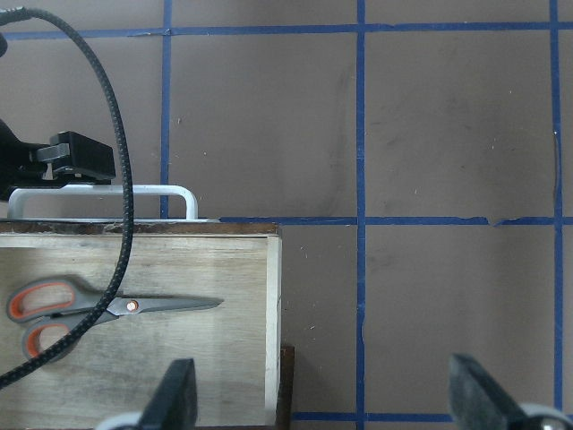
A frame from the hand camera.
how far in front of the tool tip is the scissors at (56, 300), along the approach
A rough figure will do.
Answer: 22 centimeters.
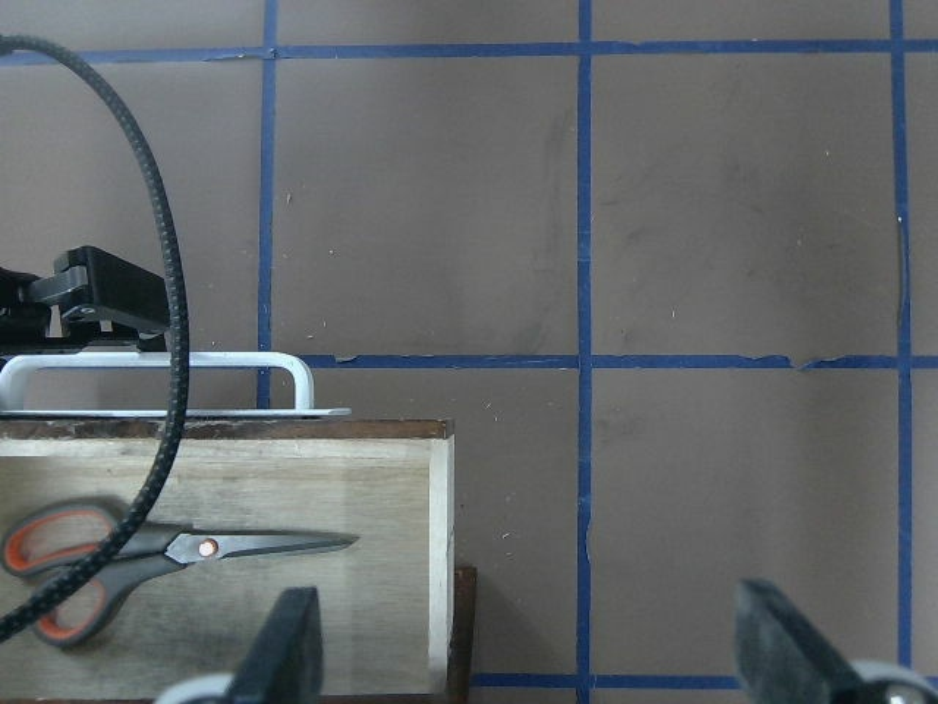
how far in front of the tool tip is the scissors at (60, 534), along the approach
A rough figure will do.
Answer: 21 centimeters.
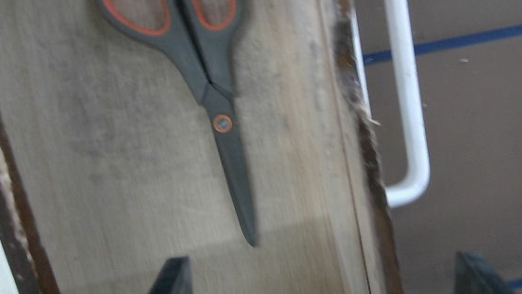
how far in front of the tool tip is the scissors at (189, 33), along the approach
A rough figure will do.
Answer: 10 centimeters.
